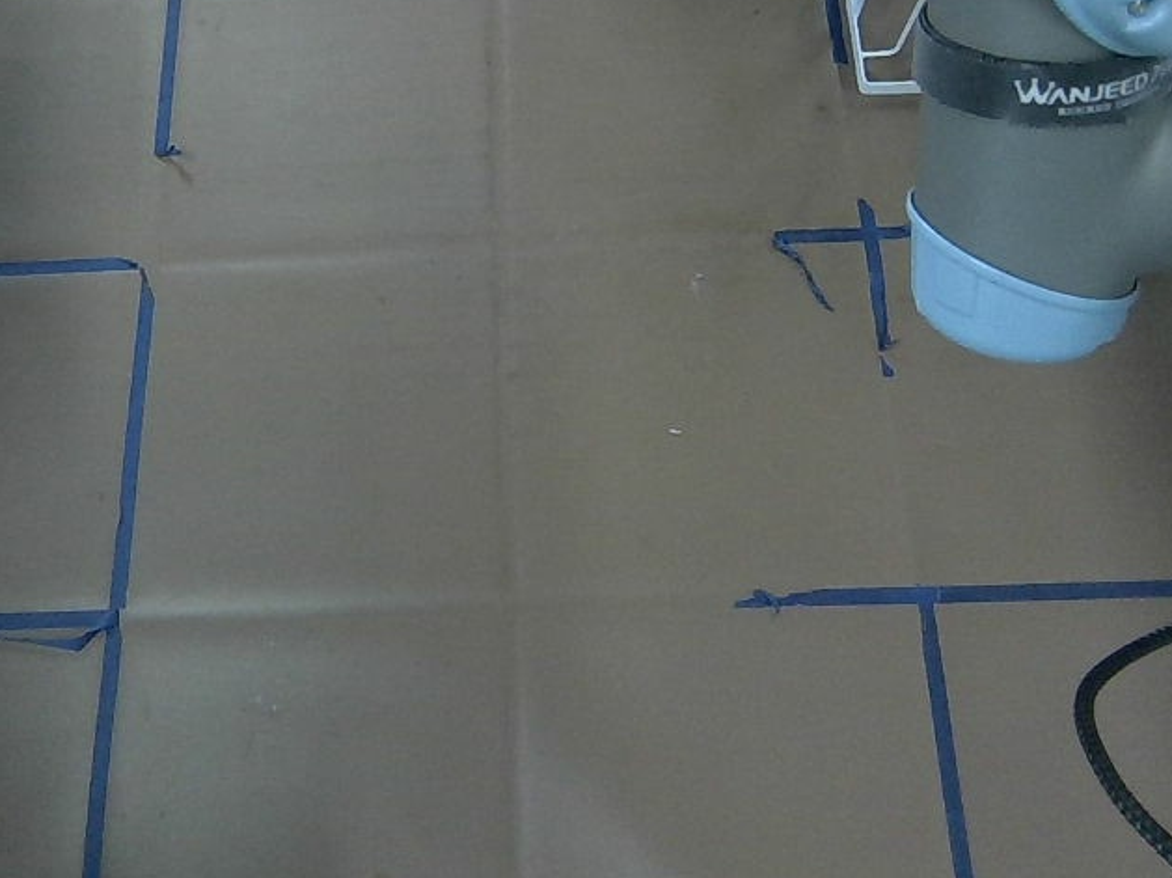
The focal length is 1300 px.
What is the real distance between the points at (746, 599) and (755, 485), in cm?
7.0
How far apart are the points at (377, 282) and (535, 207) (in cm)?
12.1
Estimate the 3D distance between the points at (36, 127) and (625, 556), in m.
0.518
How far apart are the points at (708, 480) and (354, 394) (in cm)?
23.2
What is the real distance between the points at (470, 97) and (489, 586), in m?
0.347
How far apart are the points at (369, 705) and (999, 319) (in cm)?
47.2
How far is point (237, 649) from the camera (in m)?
0.786
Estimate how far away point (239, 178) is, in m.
0.918
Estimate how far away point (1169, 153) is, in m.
0.413
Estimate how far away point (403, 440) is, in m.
0.832
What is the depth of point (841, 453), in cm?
81.5
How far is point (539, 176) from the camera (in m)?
0.907
